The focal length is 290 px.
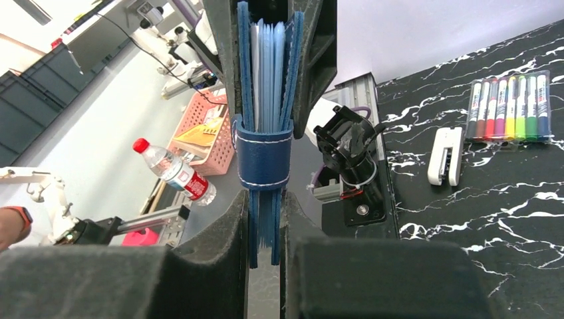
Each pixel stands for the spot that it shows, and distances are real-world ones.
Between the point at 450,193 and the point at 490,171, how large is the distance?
65mm

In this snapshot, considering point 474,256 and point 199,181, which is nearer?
point 474,256

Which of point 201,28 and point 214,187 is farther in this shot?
point 214,187

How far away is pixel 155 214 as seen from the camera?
762mm

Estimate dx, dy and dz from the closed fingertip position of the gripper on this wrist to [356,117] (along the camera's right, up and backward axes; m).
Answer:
(0.121, 0.086, -0.288)

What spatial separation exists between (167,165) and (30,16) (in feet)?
7.341

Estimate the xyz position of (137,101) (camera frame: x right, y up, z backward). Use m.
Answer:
(-1.221, 0.515, -2.412)

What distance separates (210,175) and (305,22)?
2.258ft

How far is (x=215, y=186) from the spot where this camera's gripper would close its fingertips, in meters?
0.635

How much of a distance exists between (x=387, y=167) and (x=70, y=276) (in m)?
0.533

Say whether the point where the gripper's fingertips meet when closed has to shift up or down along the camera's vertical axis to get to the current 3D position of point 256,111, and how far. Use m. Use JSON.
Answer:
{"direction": "up", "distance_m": 0.037}

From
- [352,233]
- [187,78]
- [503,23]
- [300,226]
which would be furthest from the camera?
[187,78]

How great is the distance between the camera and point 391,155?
20.90 inches

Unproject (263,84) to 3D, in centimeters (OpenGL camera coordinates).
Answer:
(-0.7, 2.9, -10.7)

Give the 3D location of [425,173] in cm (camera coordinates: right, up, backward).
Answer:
(23.5, -1.7, -47.3)

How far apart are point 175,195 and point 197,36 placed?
19.56 inches

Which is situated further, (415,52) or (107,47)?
(107,47)

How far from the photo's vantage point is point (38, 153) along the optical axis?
1.750m

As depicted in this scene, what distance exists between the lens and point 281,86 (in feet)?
0.358

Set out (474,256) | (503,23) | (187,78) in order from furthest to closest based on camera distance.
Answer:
(187,78)
(503,23)
(474,256)

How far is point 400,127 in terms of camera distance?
0.562m

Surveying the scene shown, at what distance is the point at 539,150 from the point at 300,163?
403mm

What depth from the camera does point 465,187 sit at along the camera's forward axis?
0.425 m

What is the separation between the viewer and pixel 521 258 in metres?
0.339

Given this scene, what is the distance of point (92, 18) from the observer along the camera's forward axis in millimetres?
668

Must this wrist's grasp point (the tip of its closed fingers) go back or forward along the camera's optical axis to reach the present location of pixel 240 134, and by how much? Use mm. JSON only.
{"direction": "back", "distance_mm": 37}

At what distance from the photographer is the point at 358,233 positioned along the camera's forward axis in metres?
0.468
